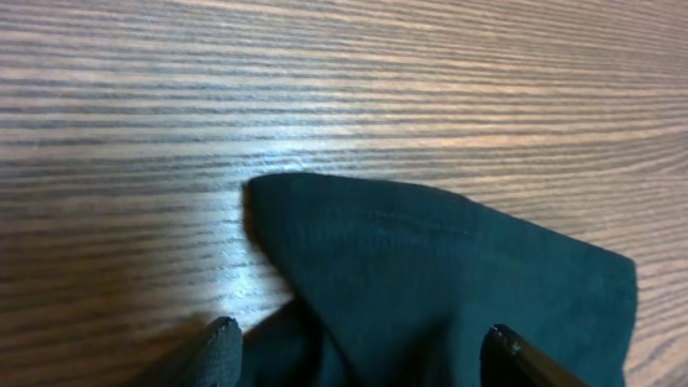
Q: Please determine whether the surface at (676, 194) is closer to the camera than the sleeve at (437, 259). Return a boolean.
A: false
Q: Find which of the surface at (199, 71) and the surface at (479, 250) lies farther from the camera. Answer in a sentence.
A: Checking the surface at (199, 71) against the surface at (479, 250), the farther from the camera turns out to be the surface at (479, 250).
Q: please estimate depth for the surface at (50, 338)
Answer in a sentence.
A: Measured from the camera, the surface at (50, 338) is 97 mm away.
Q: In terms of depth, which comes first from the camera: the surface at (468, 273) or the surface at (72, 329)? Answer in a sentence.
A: Of the surface at (468, 273) and the surface at (72, 329), the lower depth value goes to the surface at (72, 329).
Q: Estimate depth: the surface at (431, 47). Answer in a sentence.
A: The surface at (431, 47) appears at a camera distance of 148 mm.
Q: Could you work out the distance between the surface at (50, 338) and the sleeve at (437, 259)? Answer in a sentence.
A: The segment joining the surface at (50, 338) and the sleeve at (437, 259) has a length of 109 mm.
